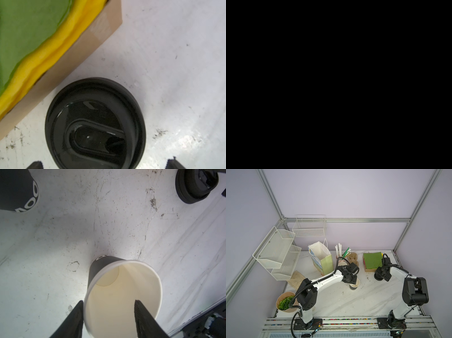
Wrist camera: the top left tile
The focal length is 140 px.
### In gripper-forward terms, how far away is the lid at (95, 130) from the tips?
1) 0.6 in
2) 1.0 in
2

